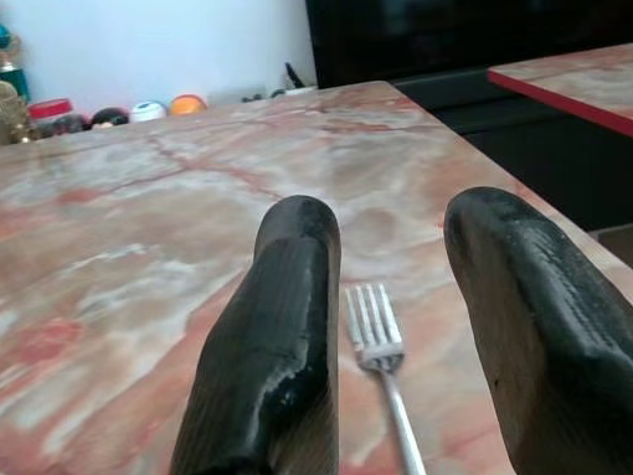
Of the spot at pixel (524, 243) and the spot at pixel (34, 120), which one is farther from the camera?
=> The spot at pixel (34, 120).
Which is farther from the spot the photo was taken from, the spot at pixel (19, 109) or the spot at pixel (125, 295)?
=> The spot at pixel (19, 109).
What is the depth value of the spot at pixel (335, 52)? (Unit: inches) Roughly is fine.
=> 38 inches.
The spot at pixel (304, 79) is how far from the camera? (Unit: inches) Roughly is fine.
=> 41 inches.
